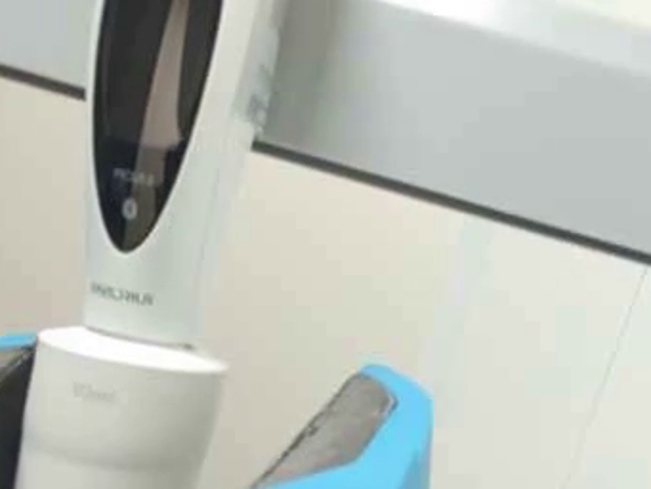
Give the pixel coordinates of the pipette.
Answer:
(168,304)

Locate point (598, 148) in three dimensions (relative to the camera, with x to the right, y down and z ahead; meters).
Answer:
(0.060, -0.022, 0.179)

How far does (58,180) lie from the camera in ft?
3.371

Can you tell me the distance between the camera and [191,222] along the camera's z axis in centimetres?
15.0

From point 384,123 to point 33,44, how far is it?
8.6 centimetres

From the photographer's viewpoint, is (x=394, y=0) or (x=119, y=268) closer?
(x=119, y=268)

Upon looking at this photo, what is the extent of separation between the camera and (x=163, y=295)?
14.8 cm

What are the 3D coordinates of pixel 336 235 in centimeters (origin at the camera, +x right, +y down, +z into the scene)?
(1.3, -1.0, 96.2)

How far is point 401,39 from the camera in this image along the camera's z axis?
7.45 inches

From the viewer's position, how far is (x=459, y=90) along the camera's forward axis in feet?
0.612

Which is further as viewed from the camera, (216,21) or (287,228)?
(287,228)

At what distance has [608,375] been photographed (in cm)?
31.0

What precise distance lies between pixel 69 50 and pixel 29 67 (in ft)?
0.036

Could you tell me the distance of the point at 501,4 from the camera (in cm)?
18.7

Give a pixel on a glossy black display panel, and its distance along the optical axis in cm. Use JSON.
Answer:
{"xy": [157, 85], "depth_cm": 15.1}

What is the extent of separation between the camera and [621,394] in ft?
0.986

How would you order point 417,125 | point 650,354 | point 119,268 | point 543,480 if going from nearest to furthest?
point 119,268 → point 417,125 → point 650,354 → point 543,480

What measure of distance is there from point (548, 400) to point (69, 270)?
0.795 metres

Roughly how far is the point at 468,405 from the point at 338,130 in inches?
9.54
